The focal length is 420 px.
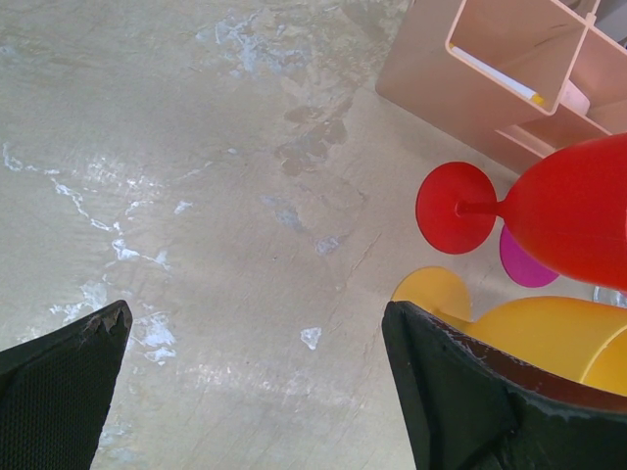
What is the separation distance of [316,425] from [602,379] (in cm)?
18.9

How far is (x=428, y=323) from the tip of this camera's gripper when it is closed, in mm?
55

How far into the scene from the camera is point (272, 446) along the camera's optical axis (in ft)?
1.02

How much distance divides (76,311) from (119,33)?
7.21 inches

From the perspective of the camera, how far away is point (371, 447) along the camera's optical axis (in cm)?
33.7

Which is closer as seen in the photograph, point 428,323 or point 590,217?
point 428,323

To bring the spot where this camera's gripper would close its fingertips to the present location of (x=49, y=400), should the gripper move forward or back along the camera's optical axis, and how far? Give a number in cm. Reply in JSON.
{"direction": "back", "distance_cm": 5.5}

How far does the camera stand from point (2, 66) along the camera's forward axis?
245 millimetres

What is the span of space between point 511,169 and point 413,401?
0.937 ft

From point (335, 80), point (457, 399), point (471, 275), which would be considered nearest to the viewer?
point (457, 399)

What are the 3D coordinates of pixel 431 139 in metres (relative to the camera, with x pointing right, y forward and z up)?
(0.092, 0.338, 0.075)

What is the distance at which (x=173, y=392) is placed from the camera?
28.7cm

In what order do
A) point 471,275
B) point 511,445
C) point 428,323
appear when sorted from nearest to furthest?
point 511,445 < point 428,323 < point 471,275

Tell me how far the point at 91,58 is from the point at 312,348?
250 millimetres

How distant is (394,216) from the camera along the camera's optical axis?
33.2 centimetres

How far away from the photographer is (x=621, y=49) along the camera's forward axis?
0.28m

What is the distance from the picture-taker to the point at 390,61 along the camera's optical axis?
31.0 centimetres

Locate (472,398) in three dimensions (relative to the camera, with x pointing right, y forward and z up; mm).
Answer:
(35, 95, -36)

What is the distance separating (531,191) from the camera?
235 millimetres

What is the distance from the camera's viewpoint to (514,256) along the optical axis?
0.37 m

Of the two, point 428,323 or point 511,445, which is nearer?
point 511,445

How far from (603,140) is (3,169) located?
33.6cm

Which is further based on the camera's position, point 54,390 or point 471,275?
point 471,275

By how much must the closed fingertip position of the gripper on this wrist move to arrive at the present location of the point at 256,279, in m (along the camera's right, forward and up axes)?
(-0.024, 0.154, -0.006)

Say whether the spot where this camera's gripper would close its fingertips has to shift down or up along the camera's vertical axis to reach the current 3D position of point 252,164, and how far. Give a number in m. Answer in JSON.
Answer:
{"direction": "up", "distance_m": 0.076}

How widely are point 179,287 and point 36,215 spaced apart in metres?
0.10

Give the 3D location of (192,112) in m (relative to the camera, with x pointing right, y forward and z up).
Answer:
(-0.082, 0.281, 0.083)
